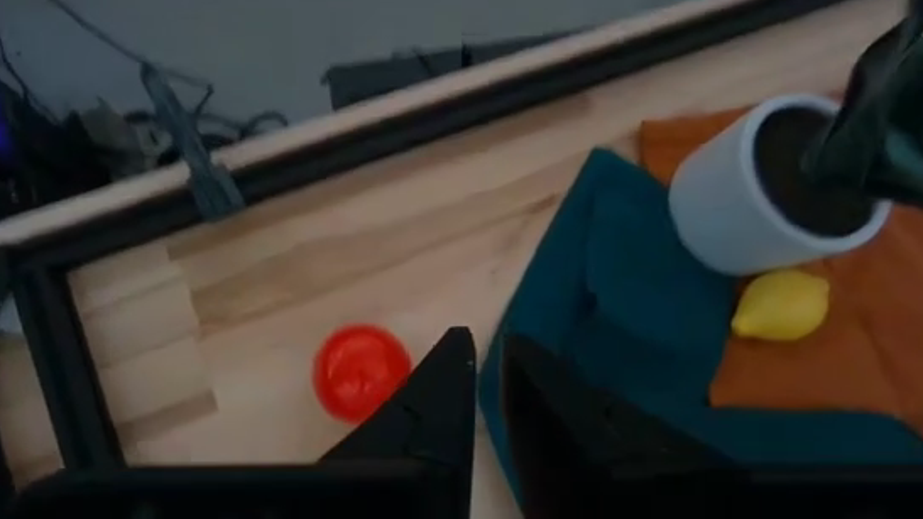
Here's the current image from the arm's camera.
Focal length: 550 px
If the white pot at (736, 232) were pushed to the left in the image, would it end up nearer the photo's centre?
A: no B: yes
B
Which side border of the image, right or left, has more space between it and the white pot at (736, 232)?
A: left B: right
A
